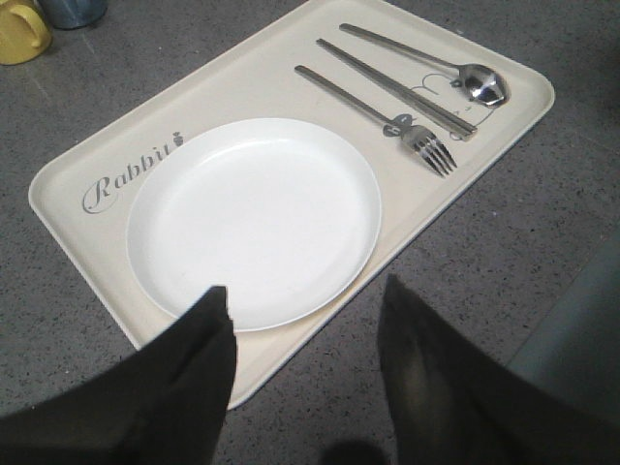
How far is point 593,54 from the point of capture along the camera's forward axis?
1.400ft

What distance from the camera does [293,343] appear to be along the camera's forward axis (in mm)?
302

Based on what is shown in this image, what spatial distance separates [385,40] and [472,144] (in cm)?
15.2

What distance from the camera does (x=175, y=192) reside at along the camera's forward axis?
1.242 feet

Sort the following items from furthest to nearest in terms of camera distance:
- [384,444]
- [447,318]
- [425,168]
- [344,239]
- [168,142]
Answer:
1. [168,142]
2. [425,168]
3. [344,239]
4. [447,318]
5. [384,444]

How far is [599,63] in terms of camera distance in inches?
16.51

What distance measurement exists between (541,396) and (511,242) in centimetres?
27.8

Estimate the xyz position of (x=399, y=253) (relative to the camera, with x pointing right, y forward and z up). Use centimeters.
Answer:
(6.2, 33.3, -3.0)

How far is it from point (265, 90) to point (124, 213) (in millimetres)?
171

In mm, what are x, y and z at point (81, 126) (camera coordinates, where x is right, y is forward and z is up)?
(-214, 447, 79)

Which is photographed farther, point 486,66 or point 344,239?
point 486,66

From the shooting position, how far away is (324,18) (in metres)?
0.503

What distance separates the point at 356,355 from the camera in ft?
0.971

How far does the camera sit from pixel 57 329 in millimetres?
328

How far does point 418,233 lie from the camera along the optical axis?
33.9 centimetres

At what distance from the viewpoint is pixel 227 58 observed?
469 millimetres

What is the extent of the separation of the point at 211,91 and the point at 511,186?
0.918ft

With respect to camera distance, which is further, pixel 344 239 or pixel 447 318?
pixel 344 239

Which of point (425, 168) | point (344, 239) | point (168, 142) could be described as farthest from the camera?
point (168, 142)

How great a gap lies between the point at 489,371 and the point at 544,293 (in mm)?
259

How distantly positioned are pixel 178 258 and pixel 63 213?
0.372 feet

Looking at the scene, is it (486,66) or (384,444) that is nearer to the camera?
(384,444)

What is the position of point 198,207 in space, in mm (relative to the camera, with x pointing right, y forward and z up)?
(-88, 371, 3)
